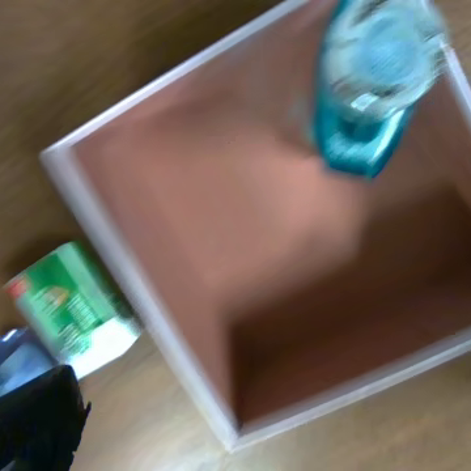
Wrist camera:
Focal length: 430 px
the green soap box at (71,306) physical width (cm): 8.7
measured distance the green soap box at (71,306) to the teal bottle at (380,64) (cm): 27.7
